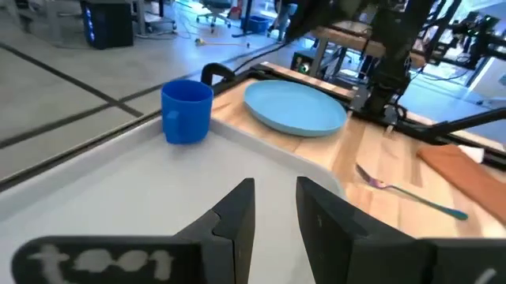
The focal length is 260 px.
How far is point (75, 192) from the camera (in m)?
0.342
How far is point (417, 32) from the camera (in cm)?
48.6
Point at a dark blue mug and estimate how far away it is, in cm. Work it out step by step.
Location: (186, 95)
Edge pixels: (187, 80), (187, 143)
Size in pixels = 143 - 80 = 63 px
Real size ~ 11.7 cm
Distance from the camera = focal length * real size / size in pixels = 260 * 11.7 / 63 = 48.3 cm
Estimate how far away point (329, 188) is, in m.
0.433
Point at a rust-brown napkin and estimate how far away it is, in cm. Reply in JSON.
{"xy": [464, 173], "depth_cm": 56.1}
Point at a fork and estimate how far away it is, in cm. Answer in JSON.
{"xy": [375, 182], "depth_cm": 48.3}
